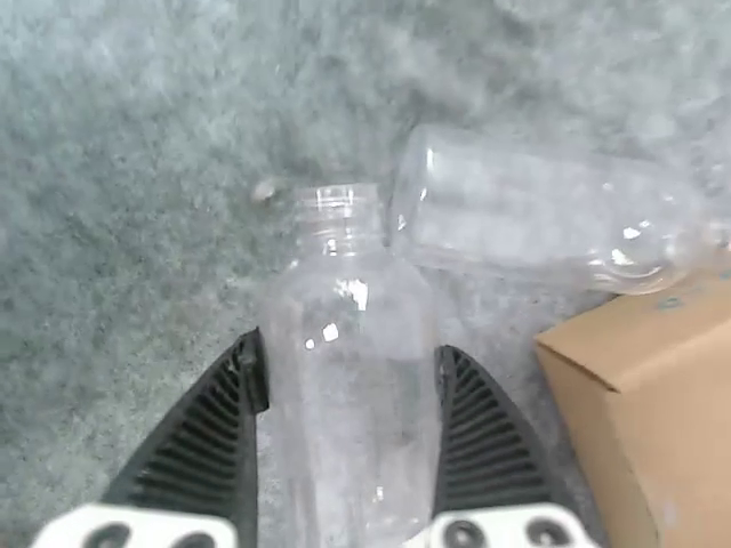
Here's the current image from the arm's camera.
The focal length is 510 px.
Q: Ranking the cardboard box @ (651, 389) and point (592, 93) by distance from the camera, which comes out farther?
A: Looks like point (592, 93).
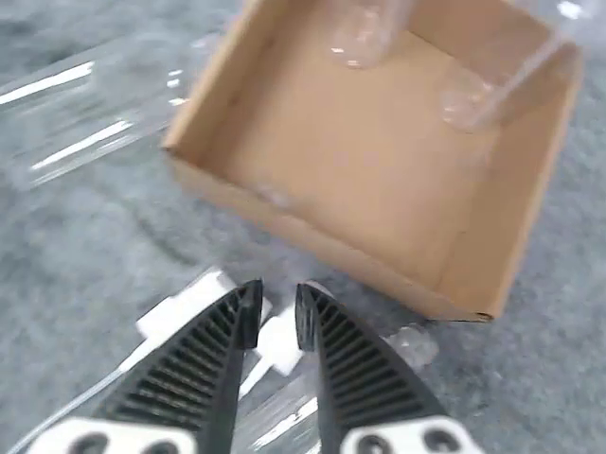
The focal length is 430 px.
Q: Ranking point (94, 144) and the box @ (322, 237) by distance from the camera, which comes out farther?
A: Looks like point (94, 144).
